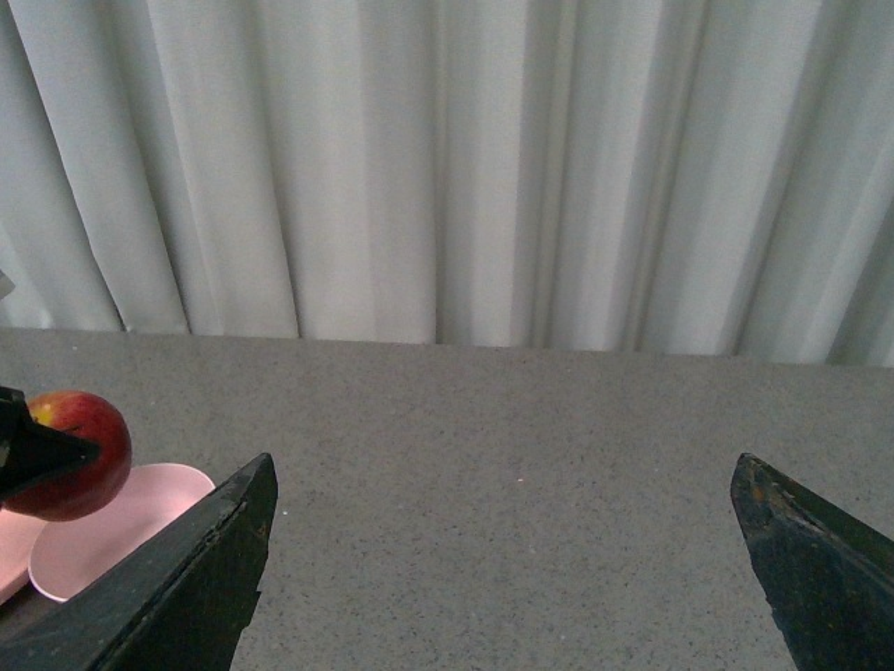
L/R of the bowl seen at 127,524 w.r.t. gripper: Left.
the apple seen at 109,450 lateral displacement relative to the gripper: Left 19 cm.
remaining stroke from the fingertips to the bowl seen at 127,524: 22 cm.
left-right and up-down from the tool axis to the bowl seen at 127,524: Left 26 cm, down 27 cm.
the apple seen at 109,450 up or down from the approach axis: Down.
